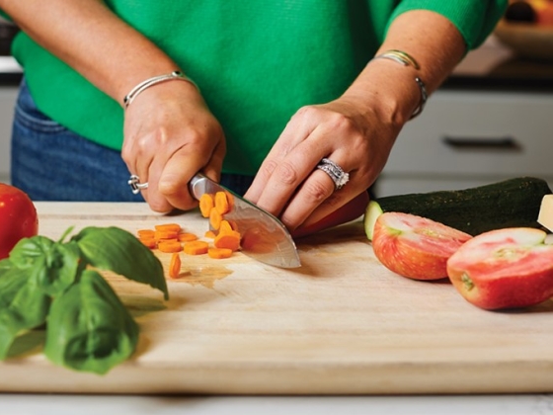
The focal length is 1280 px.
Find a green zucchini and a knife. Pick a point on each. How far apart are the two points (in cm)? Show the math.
Green zucchini: at (468, 207), depth ≈ 109.8 cm
Knife: at (253, 227), depth ≈ 103.3 cm
Difference across the image ≈ 18.7 cm
Depth difference = 109.8 − 103.3 = 6.5 cm
Distance = √(difference across the image² + depth difference²) = √(18.7² + 6.5²) = 19.8 cm
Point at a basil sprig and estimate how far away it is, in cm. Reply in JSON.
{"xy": [60, 297], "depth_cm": 84.4}
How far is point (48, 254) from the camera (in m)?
0.864
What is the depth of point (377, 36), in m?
1.256
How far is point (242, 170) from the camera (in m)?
1.223
